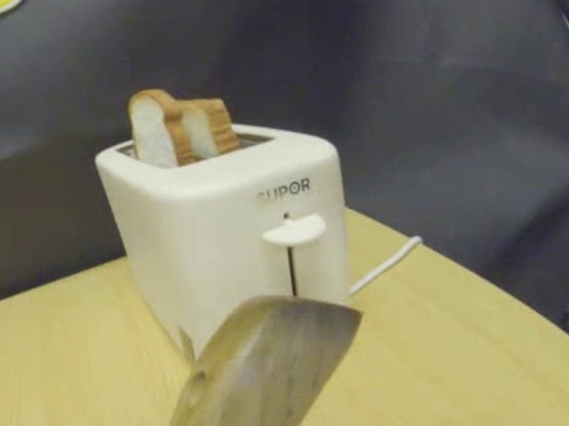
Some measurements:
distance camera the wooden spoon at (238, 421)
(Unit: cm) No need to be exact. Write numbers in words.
Seven centimetres
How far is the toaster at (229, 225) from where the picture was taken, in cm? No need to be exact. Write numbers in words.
Twenty-four centimetres
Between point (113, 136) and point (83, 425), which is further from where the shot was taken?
Point (113, 136)
